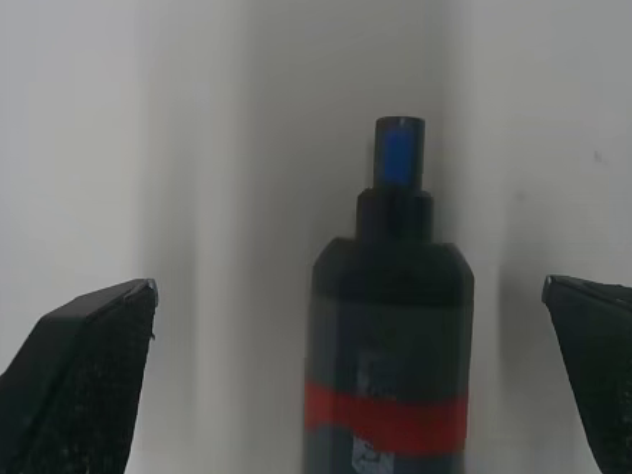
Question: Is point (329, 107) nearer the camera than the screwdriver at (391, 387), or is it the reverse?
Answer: The screwdriver at (391, 387).

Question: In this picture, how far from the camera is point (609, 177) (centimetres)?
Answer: Looks like 11.7 cm.

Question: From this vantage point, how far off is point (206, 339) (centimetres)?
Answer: Roughly 13.2 cm.

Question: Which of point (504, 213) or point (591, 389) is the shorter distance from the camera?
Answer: It looks like point (591, 389) is nearer.

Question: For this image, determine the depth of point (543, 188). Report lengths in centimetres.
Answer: Depth: 12.0 cm.

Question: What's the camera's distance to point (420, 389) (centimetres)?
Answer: Roughly 9.7 cm from the viewpoint.

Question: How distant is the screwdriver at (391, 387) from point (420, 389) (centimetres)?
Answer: Estimated: 0.5 cm.

